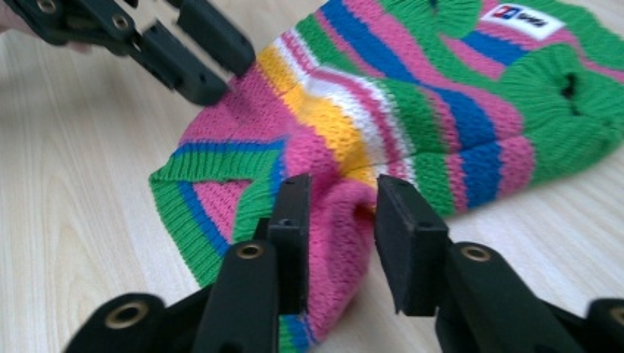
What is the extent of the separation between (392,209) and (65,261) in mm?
197

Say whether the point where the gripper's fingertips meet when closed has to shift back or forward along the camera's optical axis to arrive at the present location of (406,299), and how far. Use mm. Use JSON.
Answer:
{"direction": "back", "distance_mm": 37}

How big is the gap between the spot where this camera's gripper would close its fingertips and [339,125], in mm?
32

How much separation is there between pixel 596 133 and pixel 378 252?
114mm

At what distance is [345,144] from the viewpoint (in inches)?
5.10

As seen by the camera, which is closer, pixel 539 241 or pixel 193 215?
pixel 539 241

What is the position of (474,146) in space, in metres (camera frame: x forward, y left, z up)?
(0.139, -0.071, 0.013)

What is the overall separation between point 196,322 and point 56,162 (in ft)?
0.736

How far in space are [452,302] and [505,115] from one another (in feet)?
0.345

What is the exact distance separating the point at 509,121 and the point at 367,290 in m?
0.097

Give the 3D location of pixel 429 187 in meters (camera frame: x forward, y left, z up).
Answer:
(0.131, -0.048, -0.005)

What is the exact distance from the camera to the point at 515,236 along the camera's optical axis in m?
0.137

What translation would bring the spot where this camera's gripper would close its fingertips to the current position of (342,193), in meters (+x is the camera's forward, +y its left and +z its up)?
(0.003, -0.002, 0.000)

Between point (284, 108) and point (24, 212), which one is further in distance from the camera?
point (24, 212)

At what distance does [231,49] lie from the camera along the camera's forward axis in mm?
155

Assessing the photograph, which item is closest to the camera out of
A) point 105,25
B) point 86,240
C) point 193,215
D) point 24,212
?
point 105,25

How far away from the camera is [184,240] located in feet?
0.528

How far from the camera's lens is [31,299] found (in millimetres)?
179

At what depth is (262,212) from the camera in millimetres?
113

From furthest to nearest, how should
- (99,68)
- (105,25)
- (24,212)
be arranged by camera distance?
(99,68)
(24,212)
(105,25)

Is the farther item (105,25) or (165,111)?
(165,111)

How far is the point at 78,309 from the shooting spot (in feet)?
0.557

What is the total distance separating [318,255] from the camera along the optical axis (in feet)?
0.348

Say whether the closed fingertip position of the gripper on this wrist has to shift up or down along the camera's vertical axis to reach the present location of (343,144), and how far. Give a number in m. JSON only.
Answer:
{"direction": "up", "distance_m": 0.019}

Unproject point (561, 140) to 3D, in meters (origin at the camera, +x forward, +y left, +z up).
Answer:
(0.135, -0.107, 0.015)

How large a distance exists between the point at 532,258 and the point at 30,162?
31.1cm

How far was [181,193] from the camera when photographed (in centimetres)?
17.1
